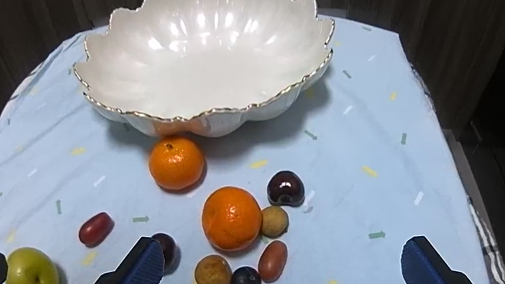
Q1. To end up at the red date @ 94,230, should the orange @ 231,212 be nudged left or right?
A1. left

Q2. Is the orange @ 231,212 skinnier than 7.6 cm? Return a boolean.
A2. true

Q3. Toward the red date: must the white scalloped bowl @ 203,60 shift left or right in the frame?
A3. left

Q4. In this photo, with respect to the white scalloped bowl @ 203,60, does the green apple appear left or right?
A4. left

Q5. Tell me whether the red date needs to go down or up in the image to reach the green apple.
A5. down

